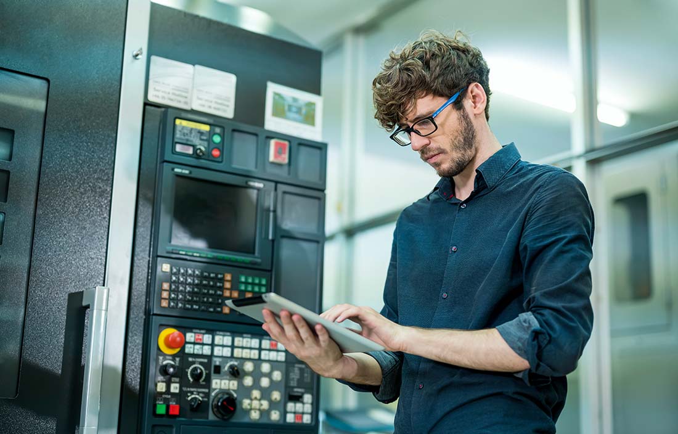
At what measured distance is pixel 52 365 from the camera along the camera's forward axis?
1828mm

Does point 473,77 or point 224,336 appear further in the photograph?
point 224,336

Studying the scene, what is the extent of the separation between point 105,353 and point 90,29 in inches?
32.9

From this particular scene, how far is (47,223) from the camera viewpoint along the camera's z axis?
188 centimetres

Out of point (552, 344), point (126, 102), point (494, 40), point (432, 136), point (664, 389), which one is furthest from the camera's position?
point (494, 40)

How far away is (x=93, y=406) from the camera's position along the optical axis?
1753 millimetres

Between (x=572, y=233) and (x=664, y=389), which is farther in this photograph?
(x=664, y=389)

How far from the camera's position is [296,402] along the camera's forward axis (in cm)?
218

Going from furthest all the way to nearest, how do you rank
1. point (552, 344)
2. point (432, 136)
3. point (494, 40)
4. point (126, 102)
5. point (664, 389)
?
point (494, 40) → point (664, 389) → point (126, 102) → point (432, 136) → point (552, 344)

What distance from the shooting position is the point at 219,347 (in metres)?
2.07

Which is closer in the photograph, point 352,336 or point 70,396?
point 352,336

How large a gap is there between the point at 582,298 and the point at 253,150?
1.18m

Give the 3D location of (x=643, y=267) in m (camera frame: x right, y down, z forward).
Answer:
(1.41, 0.23, 3.62)

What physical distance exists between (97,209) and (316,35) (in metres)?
4.27

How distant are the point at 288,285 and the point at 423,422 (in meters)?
0.87

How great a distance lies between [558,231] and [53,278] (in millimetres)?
1189

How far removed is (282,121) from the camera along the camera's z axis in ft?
7.77

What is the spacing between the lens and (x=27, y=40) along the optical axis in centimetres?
192

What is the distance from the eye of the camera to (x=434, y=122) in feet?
5.30

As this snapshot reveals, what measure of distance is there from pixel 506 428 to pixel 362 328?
321 millimetres

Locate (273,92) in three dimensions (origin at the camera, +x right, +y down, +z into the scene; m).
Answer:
(-0.20, -0.38, 2.39)

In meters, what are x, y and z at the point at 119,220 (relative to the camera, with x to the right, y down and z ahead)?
(-0.56, 0.01, 1.98)

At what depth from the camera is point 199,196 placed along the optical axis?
6.97 feet
